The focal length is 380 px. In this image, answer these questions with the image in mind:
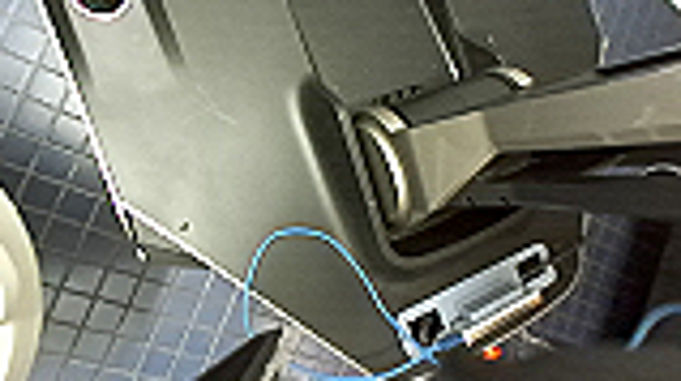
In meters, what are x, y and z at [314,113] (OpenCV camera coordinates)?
(-0.026, -0.078, 0.388)

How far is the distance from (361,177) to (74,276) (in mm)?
517

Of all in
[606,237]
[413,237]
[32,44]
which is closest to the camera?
[413,237]

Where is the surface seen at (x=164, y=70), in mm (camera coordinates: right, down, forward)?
(-167, -114, 362)

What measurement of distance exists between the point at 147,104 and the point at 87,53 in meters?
0.067

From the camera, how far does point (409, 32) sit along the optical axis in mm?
478

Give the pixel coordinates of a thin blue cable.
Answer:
(297, 233)

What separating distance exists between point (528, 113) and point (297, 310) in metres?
0.271

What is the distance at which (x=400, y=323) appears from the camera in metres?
0.412

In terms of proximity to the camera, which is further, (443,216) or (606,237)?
(606,237)

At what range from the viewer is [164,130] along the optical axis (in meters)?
0.358

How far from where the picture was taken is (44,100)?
1.883ft

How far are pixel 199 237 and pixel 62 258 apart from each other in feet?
1.269

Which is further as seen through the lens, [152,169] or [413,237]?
[413,237]

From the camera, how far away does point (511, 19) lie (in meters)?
0.487

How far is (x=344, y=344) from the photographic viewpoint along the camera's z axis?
39.1cm

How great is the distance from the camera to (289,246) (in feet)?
1.258

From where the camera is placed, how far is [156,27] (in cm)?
36.1
